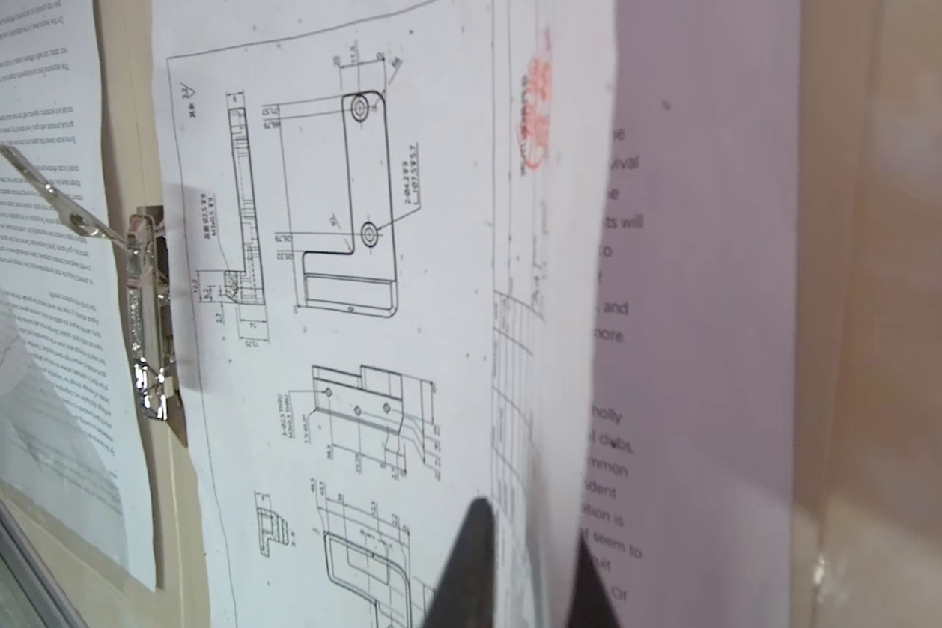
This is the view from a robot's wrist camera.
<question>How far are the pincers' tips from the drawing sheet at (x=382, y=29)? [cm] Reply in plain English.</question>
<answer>The Euclidean distance from the gripper fingertips to the drawing sheet at (x=382, y=29) is 12.1 centimeters.</answer>
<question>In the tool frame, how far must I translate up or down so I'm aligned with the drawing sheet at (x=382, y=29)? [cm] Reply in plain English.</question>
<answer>The up/down move of the end effector in its own frame that lines it up with the drawing sheet at (x=382, y=29) is 7.4 centimeters up.</answer>
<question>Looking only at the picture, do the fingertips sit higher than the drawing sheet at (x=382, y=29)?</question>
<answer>No.</answer>
